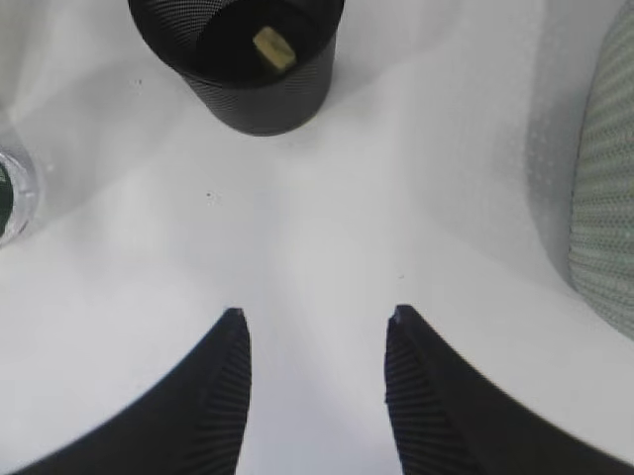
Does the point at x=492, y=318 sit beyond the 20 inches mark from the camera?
No.
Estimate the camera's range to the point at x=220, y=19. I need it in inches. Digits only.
10.8
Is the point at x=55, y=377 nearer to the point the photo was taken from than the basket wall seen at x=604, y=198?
No.
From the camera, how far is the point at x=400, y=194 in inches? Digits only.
11.2
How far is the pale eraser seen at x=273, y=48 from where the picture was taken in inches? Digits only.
9.9
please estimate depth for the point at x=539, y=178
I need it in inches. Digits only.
11.2
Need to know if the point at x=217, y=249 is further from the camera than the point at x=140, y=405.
Yes.
